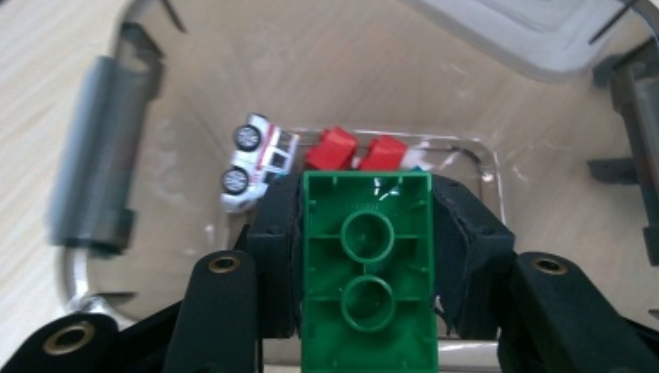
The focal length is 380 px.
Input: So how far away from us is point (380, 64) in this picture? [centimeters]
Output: 30.7 cm from the camera.
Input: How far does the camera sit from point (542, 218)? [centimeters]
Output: Estimated at 26.6 cm.
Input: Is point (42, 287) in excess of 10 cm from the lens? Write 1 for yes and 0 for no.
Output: 1
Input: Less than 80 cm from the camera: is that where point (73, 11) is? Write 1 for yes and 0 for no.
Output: 1
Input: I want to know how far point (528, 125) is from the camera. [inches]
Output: Approximately 11.4 in.
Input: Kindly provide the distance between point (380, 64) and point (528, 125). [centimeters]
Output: Straight line: 12.6 cm.
